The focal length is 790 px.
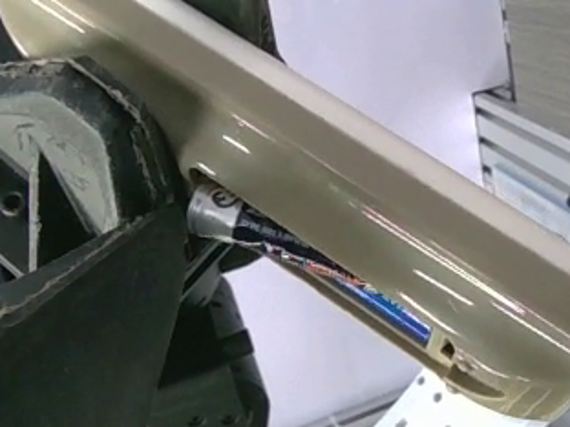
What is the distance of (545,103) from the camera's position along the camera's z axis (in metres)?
0.585

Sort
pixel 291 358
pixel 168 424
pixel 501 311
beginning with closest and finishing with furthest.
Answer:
pixel 501 311
pixel 168 424
pixel 291 358

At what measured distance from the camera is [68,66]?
127 millimetres

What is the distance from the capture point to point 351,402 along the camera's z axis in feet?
2.622

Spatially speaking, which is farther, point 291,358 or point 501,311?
point 291,358

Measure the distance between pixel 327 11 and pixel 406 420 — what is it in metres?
0.352

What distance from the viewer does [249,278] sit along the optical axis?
72.2 cm

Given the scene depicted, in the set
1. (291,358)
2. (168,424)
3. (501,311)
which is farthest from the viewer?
(291,358)

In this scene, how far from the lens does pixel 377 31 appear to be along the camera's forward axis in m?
0.670

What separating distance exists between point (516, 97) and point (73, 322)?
0.619 metres

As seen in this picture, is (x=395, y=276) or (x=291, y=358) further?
(x=291, y=358)

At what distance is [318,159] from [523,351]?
0.044 m

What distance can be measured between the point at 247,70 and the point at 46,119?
0.035 meters

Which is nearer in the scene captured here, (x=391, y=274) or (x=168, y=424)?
(x=391, y=274)

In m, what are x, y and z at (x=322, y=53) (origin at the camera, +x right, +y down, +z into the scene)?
(0.033, -0.136, 0.667)

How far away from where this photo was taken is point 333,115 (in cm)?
13.0

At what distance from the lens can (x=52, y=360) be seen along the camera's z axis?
10.3cm

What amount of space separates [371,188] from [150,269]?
4.1cm

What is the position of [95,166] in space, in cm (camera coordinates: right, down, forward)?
(-3.1, -0.8, 14.0)

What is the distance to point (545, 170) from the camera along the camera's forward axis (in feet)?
2.022

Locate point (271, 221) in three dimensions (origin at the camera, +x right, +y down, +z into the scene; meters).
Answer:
(-0.002, 0.001, 0.145)

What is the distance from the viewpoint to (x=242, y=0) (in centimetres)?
13.2
